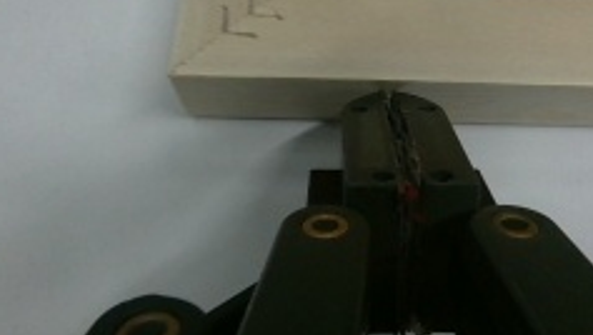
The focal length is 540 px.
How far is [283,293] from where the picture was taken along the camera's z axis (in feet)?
0.205

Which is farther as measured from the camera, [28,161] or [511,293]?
[28,161]

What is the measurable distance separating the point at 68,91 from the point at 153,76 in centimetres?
2.6

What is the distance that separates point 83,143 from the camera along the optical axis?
12.0cm

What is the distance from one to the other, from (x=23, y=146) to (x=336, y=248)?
0.081 m

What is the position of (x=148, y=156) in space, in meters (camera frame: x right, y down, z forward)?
(-0.032, -0.003, 0.121)

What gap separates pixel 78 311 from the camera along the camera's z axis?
0.350ft

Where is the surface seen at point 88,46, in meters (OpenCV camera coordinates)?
(-0.049, -0.029, 0.129)

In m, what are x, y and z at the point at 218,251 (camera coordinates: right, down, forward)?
(-0.015, 0.017, 0.112)

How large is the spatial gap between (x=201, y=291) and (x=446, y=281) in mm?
51

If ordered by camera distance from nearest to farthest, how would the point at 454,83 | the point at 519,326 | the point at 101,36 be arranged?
the point at 519,326
the point at 454,83
the point at 101,36

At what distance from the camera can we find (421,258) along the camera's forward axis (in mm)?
79

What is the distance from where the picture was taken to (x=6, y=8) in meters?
0.132

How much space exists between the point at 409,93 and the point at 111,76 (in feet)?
0.225

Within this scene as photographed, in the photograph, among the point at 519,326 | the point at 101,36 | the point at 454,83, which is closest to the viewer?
the point at 519,326

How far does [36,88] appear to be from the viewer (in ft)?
0.407

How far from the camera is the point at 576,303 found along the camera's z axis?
2.29 inches

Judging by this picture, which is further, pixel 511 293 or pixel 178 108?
pixel 178 108

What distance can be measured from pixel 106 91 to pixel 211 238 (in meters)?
0.042

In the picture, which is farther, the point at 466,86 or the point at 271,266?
the point at 466,86

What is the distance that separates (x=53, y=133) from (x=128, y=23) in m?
0.032

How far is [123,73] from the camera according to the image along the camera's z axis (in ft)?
0.407

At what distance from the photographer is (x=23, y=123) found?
0.120 meters
